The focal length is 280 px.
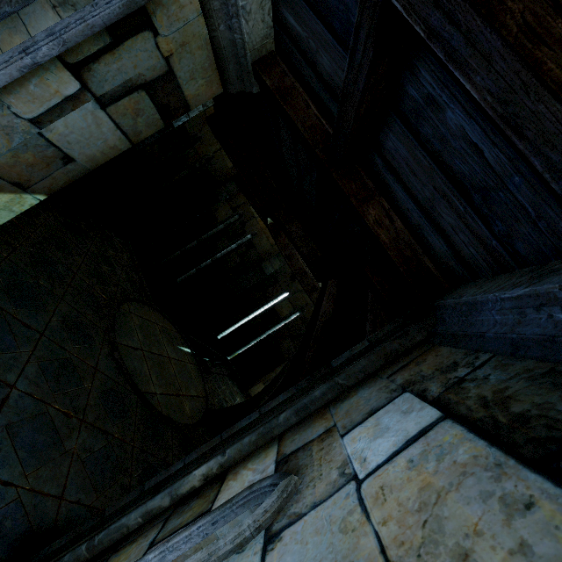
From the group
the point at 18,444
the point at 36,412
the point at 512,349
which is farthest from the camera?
the point at 36,412

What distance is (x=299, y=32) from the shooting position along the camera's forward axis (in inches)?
91.6

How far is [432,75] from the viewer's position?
1.49m

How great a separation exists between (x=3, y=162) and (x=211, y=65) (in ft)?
6.95

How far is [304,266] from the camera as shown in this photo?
8.49 meters

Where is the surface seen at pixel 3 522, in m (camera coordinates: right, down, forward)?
(-2.42, 2.11, 2.45)

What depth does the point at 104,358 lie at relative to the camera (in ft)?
15.8

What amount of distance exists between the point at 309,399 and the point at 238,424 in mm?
684

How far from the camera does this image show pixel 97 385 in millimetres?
4324

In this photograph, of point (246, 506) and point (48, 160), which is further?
point (48, 160)

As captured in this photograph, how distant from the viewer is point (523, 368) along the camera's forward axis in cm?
112

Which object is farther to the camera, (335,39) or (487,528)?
(335,39)

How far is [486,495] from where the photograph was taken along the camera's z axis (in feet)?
2.39

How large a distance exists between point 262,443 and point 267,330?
893cm

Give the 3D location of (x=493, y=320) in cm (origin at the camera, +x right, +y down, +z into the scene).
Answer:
(116, 21, 154)

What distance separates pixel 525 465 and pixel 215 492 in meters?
1.77

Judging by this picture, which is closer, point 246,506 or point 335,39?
point 246,506

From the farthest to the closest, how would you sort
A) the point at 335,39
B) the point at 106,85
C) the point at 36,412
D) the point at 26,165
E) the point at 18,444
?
1. the point at 36,412
2. the point at 18,444
3. the point at 26,165
4. the point at 106,85
5. the point at 335,39

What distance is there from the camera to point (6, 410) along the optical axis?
298 cm

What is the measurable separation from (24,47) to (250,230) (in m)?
8.74

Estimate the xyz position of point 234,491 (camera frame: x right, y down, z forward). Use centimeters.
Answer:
(-28, 126, 168)

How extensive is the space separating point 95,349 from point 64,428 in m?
1.54

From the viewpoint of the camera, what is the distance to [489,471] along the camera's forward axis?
789mm
